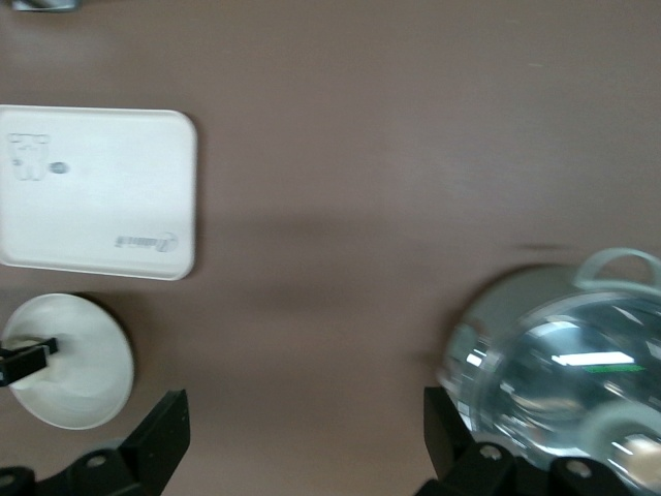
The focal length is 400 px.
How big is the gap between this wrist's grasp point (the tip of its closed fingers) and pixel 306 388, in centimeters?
39.1

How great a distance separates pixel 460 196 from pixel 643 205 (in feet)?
0.670

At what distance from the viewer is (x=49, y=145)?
1.765 feet

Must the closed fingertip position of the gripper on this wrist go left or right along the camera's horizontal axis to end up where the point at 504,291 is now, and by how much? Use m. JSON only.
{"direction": "right", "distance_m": 0.199}

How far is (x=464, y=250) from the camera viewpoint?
48.4 centimetres

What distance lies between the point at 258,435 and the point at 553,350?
39.3cm

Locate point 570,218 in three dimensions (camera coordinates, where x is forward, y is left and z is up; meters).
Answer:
(0.463, -0.277, 0.036)

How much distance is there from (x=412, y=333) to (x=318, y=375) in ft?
0.448

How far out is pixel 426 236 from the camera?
489 mm

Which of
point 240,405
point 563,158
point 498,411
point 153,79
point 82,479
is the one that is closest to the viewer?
point 82,479

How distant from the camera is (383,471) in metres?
0.532

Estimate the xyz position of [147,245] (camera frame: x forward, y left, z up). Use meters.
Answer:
(0.535, 0.250, 0.006)

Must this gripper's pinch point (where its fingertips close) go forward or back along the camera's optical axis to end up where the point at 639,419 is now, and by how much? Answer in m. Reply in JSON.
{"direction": "forward", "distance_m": 0.155}

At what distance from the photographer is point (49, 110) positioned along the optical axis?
53.3 cm

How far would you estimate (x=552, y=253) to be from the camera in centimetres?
47.1

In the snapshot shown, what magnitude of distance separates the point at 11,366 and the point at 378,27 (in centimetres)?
60.5

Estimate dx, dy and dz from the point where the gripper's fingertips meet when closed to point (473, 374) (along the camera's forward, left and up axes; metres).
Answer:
(0.223, -0.147, -0.062)

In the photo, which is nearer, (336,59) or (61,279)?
(336,59)

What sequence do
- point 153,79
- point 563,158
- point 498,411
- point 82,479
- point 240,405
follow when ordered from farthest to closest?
1. point 240,405
2. point 153,79
3. point 563,158
4. point 498,411
5. point 82,479

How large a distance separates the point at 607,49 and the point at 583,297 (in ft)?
0.942

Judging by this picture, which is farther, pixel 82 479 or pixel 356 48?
pixel 356 48

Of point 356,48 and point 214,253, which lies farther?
point 214,253

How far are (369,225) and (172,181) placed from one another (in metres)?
0.261

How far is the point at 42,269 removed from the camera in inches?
22.32

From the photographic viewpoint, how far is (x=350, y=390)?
525mm

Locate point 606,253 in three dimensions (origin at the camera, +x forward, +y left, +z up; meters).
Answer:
(0.462, -0.320, -0.005)

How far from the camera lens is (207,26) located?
49.5cm
